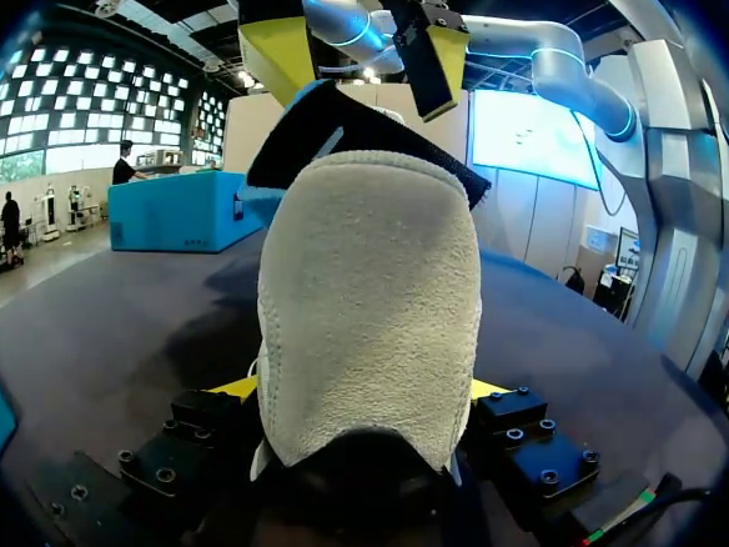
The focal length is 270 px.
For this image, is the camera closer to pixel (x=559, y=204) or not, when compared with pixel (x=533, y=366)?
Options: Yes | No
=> No
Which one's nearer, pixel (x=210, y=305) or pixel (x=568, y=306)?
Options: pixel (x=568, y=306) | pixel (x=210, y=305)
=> pixel (x=210, y=305)
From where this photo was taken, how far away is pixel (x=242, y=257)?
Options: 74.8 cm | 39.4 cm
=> 39.4 cm
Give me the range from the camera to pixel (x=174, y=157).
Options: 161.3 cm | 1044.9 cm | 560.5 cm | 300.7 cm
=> 300.7 cm
